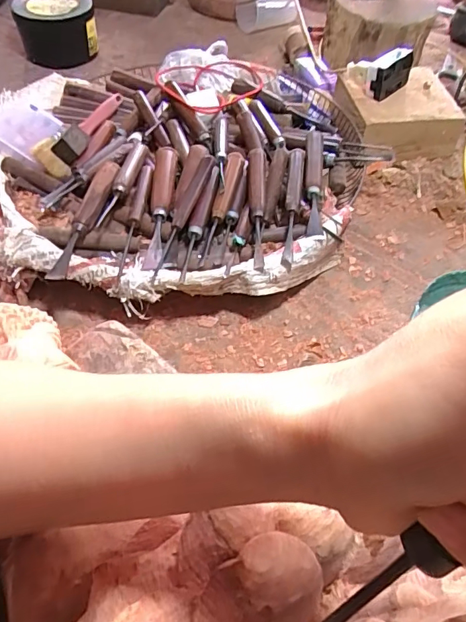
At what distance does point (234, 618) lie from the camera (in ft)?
0.523

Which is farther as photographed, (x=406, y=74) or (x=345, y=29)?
(x=345, y=29)

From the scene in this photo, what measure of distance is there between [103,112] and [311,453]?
66.7 cm

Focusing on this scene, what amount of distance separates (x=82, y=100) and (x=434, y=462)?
734mm

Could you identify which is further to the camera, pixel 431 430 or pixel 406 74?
pixel 406 74

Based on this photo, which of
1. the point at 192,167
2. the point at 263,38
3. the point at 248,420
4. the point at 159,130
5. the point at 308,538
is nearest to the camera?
the point at 248,420

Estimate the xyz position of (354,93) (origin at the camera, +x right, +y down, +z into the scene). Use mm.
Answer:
(186, -334, 701)

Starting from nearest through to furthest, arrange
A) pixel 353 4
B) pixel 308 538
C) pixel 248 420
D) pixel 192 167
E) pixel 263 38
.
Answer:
1. pixel 248 420
2. pixel 308 538
3. pixel 192 167
4. pixel 353 4
5. pixel 263 38

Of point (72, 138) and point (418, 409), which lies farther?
point (72, 138)

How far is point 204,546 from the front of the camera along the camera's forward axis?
0.175 metres

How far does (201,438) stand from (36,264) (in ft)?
1.427

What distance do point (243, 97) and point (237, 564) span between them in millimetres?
688

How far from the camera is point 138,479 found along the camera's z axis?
144 millimetres

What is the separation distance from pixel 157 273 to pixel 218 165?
0.565 feet

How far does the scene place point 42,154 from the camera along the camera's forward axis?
595 mm

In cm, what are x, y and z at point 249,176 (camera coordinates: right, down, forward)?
(2.1, -16.4, 56.2)

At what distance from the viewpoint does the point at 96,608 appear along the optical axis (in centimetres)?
17.0

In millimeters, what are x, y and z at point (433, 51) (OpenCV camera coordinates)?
(431, -558, 979)

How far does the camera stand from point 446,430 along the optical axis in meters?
0.091

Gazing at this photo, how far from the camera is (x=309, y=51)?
2.882 feet

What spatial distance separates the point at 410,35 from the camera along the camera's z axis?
80.4cm

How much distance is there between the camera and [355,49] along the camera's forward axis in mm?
824

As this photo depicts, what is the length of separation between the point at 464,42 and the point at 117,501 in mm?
1192
